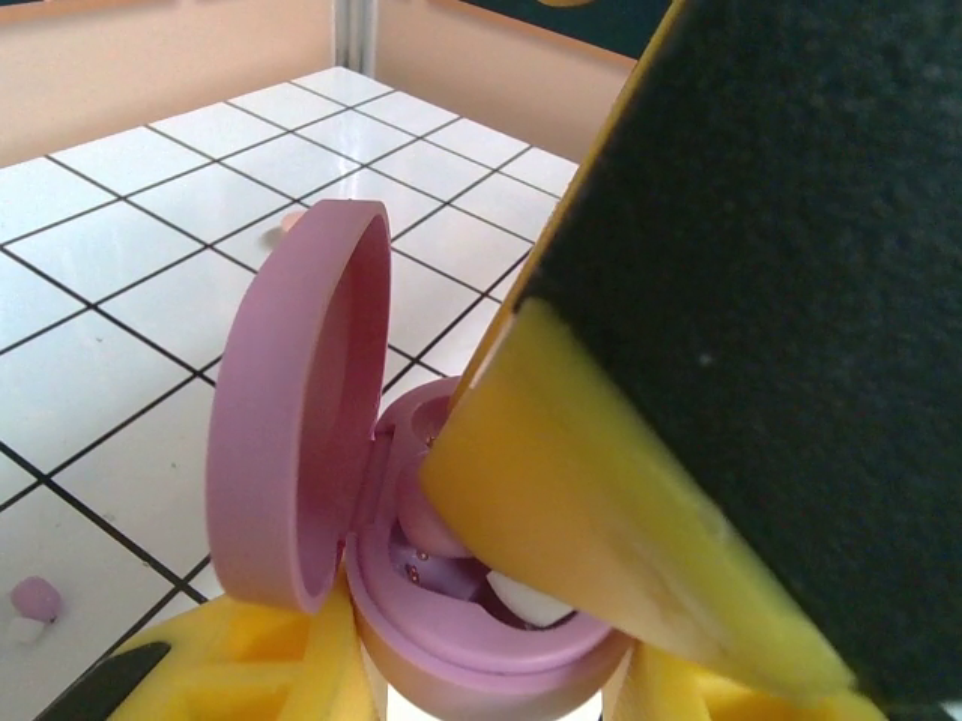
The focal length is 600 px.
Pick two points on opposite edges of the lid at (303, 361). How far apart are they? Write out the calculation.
Actual span ≈ 4.8 cm
Opposite edges: (263, 602), (330, 201)
Span in pixels = sqrt((330 - 263)^2 + (602 - 201)^2) = 407 px
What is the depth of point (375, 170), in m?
0.603
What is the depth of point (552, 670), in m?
0.064
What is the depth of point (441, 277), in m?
0.493
